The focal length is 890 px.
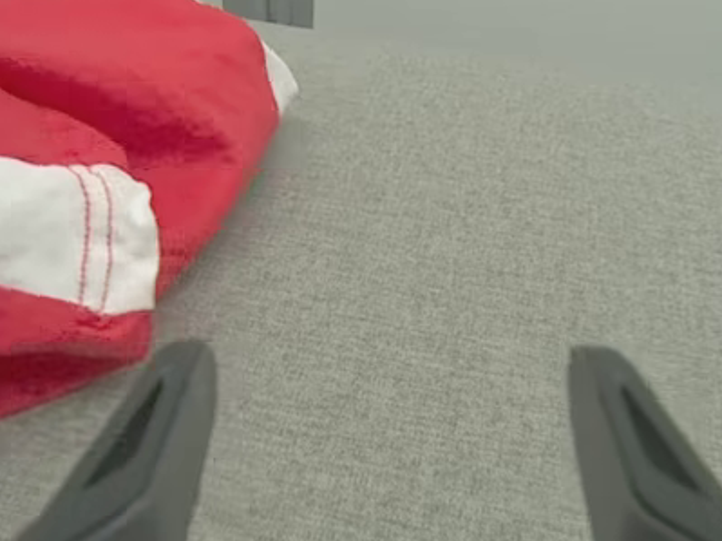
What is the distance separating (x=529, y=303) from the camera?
0.254 m

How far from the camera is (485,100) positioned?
36.5 cm

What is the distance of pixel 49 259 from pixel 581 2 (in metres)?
0.582

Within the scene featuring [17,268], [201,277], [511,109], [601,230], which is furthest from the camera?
[511,109]

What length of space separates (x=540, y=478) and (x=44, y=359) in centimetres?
12.1

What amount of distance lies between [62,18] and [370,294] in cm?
12.4

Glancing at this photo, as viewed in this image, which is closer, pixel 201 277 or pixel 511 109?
pixel 201 277

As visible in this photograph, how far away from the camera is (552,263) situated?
0.270 m

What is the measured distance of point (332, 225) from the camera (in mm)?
275

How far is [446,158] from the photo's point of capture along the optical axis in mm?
317

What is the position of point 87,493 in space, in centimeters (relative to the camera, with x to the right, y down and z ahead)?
(-2.6, 2.1, 8.4)

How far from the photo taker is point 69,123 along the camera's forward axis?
0.766 ft

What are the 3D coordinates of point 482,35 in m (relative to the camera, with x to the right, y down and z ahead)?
(0.097, -0.187, 0.716)

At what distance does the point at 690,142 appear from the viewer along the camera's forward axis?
34.8cm

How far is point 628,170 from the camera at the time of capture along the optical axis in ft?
1.056

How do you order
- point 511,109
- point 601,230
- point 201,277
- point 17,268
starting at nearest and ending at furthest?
point 17,268 → point 201,277 → point 601,230 → point 511,109

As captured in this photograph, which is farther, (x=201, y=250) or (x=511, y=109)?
(x=511, y=109)

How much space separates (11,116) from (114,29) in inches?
2.33

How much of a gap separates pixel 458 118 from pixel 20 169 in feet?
0.605

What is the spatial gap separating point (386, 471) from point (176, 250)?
0.082 metres

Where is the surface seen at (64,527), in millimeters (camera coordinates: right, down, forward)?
(-27, 23, 80)

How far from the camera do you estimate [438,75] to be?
38.2cm
